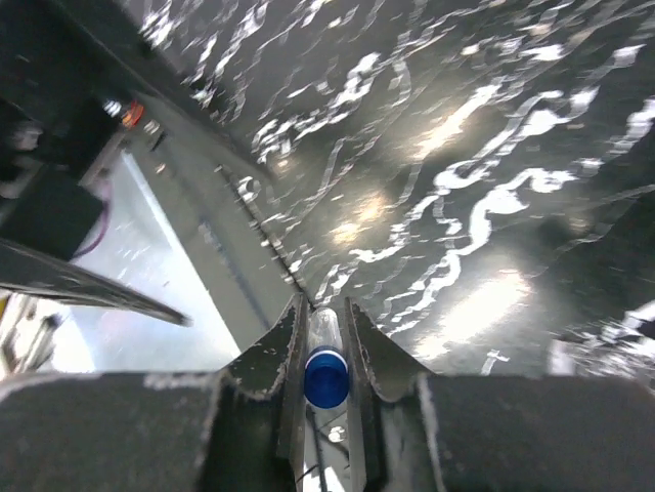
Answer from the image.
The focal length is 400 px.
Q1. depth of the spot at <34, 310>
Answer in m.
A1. about 0.808 m

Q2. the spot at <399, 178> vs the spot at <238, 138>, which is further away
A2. the spot at <238, 138>

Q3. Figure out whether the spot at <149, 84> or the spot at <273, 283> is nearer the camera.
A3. the spot at <149, 84>

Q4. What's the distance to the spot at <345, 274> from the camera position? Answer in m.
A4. about 0.388 m

